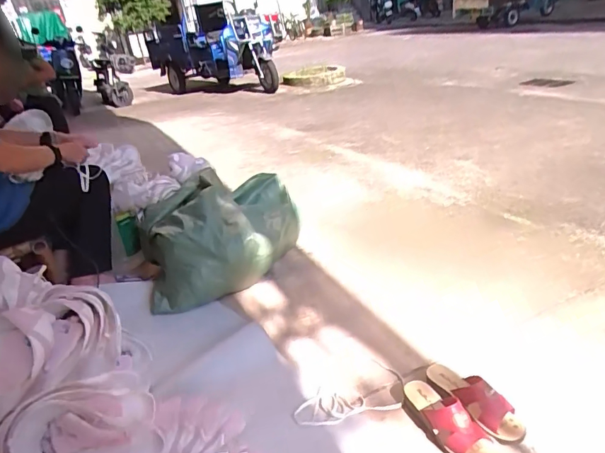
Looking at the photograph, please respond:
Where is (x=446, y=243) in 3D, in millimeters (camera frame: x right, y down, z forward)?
(542, 66, 1668)

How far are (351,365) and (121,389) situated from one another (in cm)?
55.8

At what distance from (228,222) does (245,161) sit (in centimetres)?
148.9

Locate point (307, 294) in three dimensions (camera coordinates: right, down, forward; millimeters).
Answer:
(15, 210, 1369)

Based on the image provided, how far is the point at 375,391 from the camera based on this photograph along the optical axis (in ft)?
3.299

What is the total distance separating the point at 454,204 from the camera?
6.359ft

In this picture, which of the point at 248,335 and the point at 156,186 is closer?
the point at 248,335

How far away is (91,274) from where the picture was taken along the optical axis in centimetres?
138.7

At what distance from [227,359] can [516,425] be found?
64.0 cm

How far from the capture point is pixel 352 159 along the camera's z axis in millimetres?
2538

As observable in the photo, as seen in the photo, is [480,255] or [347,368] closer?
[347,368]

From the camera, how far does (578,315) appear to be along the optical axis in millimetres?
1229

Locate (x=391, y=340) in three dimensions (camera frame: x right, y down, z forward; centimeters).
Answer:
(23.4, 29.8, 115.7)

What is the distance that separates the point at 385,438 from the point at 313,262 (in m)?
0.731

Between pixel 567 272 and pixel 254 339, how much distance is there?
1001 millimetres

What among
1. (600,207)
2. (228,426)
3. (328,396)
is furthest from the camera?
(600,207)

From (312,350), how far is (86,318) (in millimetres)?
552

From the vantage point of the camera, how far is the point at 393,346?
1.138m

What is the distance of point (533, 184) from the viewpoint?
2017mm

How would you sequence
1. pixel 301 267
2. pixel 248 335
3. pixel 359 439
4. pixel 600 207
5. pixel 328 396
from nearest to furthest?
pixel 359 439 < pixel 328 396 < pixel 248 335 < pixel 301 267 < pixel 600 207

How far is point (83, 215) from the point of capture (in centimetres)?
140.0

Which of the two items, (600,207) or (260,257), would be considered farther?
(600,207)

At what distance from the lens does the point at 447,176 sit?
2221 millimetres
